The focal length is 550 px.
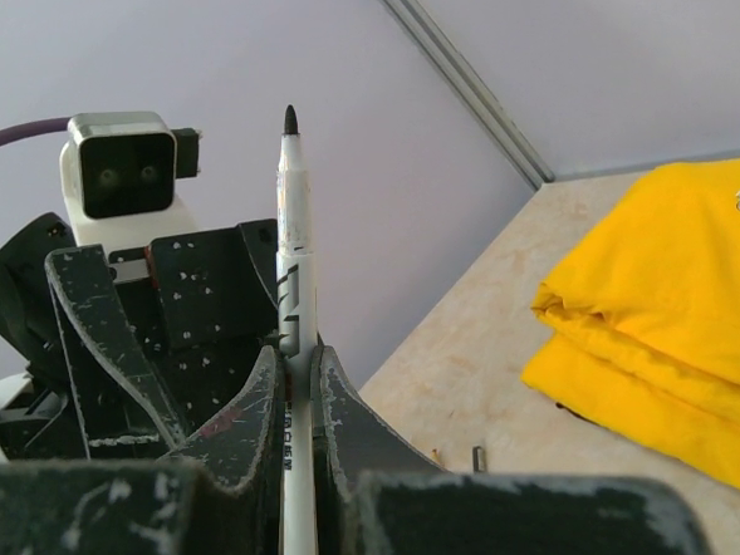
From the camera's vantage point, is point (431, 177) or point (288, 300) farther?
point (431, 177)

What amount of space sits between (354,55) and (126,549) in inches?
33.43

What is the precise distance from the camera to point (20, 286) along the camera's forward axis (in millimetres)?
281

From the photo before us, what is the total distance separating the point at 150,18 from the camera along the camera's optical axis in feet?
2.304

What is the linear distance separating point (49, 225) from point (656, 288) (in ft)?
1.433

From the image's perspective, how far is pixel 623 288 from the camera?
1.536 ft

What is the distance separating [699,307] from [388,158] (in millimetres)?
511

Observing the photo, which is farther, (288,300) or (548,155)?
(548,155)

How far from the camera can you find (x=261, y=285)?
24.7 cm

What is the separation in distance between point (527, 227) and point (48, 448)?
26.47 inches

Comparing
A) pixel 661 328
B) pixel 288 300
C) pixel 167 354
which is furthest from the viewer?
pixel 661 328

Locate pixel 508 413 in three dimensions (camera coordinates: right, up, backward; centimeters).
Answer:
(13.2, -13.2, -53.7)

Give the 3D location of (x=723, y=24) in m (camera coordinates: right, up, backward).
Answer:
(0.330, 0.238, -0.541)

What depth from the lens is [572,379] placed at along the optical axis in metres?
0.463

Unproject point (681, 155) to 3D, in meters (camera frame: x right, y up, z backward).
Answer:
(0.374, 0.148, -0.690)

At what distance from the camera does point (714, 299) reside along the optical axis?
0.414 meters

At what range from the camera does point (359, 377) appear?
84.5cm

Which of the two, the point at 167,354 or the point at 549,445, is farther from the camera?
the point at 549,445

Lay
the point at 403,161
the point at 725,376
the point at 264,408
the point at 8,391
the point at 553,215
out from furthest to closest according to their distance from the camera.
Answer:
the point at 403,161
the point at 553,215
the point at 725,376
the point at 8,391
the point at 264,408

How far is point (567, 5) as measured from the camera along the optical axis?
25.24 inches

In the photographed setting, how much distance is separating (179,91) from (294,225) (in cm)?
68.2

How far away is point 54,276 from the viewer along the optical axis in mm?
196

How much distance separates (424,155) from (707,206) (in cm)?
46.0
